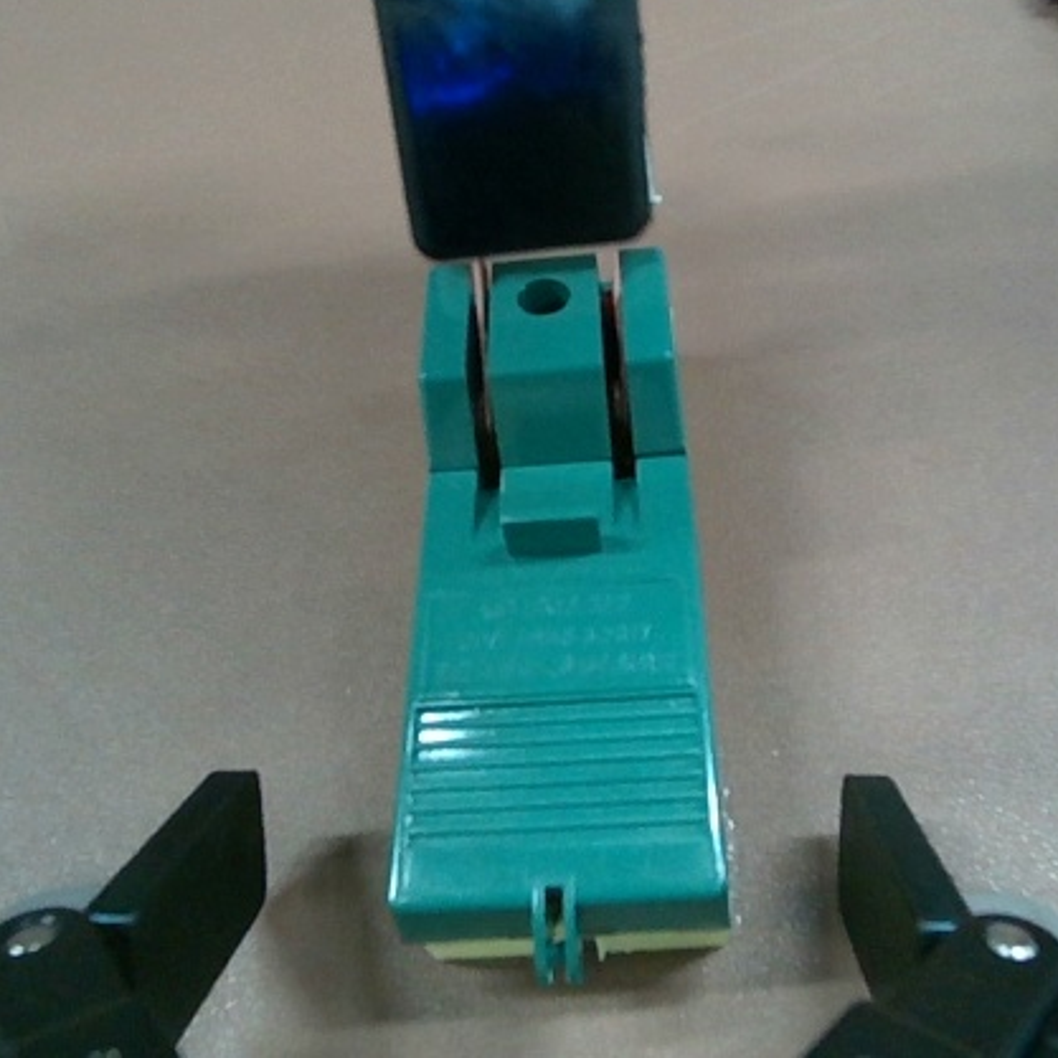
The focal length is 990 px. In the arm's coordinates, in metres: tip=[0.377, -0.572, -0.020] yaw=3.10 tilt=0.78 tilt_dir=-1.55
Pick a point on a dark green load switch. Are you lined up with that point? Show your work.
Dark green load switch: at (556, 701)
Going straight down, the gripper lands at: (552, 831)
Gap right in the image ≈ 0.007 m
Gap up in the image ≈ 0.002 m
Image right, in the arm's axes = (cos(yaw), sin(yaw)) = (cos(3.10), sin(3.10)) = (-0.999, 0.042)
Image up, in the arm's axes = (-sin(yaw), cos(yaw)) = (-0.042, -0.999)
Move = gap right · image right + gap up · image up = 0.007 · (-0.999, 0.042) + 0.002 · (-0.042, -0.999) = (-0.007, -0.002) m
Target = tip + move = (0.377, -0.572) + (-0.007, -0.002) = (0.370, -0.574) m
Length of the move = √((-0.007)² + (-0.002)²) = 0.007 m
Lined up (within 0.02 m)? 0.007 < 0.02, so yes
